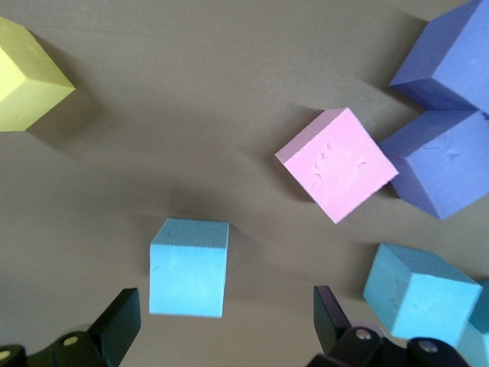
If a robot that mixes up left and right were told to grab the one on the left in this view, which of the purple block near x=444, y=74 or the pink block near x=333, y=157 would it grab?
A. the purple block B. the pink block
A
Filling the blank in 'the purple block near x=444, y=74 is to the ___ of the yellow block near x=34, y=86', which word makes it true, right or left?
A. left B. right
B
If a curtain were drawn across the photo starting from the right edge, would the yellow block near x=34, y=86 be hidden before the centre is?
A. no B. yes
A
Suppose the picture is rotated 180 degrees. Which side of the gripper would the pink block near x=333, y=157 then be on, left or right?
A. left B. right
A
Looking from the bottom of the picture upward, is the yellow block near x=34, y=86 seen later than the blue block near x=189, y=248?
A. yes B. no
A
